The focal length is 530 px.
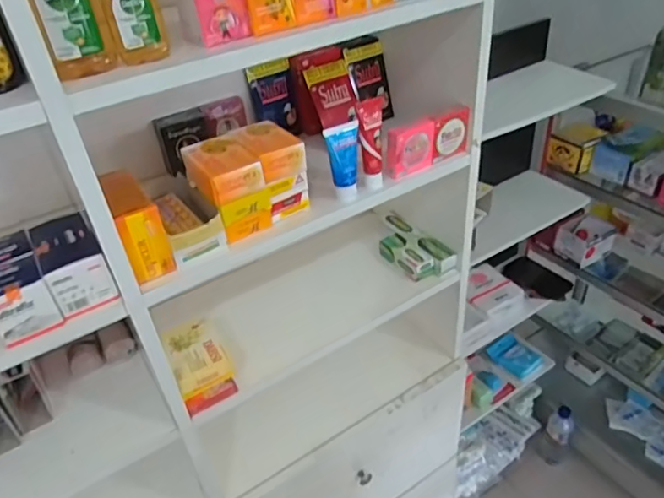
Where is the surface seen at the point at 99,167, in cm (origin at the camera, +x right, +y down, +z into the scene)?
(-31.9, -11.2, 72.1)

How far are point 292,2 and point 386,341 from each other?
643mm

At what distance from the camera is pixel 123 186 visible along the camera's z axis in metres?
0.54

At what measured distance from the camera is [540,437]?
1.51 m

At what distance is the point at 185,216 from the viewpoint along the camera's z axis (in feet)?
2.05

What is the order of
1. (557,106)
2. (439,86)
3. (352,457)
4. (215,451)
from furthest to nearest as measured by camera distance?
(557,106) → (352,457) → (215,451) → (439,86)

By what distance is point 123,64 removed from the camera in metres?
0.48

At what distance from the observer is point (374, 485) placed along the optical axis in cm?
97.2

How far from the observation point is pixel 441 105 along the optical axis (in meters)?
0.77

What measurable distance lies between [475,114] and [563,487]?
47.15 inches

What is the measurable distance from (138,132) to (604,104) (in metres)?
0.93

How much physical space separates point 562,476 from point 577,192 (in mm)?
808

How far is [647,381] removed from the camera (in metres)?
1.48

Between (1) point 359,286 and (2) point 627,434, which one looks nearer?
(1) point 359,286

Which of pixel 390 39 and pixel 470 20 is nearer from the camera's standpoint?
pixel 470 20

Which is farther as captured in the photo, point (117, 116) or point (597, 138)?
point (597, 138)

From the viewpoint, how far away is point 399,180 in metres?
0.71

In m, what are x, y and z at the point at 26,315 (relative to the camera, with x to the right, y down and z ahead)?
(-0.292, 0.063, 0.502)

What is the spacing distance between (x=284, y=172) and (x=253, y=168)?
5.3 centimetres

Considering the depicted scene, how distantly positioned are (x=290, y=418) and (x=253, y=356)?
0.13 meters

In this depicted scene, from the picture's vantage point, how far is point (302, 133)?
0.85 m

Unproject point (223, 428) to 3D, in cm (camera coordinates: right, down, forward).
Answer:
(-17.9, 29.6, 86.8)

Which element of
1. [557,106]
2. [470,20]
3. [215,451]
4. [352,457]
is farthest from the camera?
[557,106]
